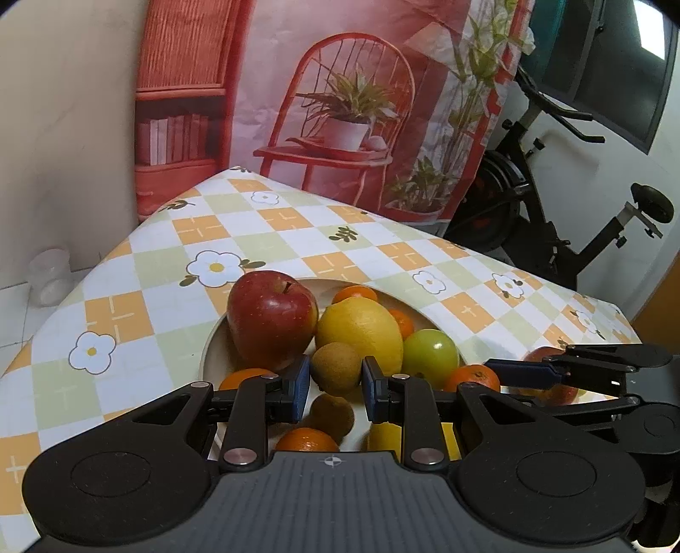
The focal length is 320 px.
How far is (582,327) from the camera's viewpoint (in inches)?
15.19

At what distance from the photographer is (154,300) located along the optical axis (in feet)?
0.766

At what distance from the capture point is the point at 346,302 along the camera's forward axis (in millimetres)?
206

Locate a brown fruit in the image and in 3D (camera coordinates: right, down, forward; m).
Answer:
[335,368], at (0.001, 0.037, 0.143)

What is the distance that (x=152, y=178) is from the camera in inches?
22.19

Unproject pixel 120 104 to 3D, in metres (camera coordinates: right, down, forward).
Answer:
(-0.575, -0.496, 0.603)

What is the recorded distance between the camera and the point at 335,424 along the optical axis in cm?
17.0

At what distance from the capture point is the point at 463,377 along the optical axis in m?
0.180

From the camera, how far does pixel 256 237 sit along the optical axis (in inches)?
13.40

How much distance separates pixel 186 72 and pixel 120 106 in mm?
336

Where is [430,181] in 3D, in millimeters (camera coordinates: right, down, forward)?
(360, -393, 1095)

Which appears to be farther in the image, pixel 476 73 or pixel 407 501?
pixel 476 73

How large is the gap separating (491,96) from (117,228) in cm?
140.1

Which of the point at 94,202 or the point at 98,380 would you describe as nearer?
the point at 98,380

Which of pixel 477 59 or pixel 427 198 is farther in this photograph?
pixel 427 198

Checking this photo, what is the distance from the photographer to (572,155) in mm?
1080

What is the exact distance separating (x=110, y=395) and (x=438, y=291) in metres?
0.334

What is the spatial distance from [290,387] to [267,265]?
0.690ft
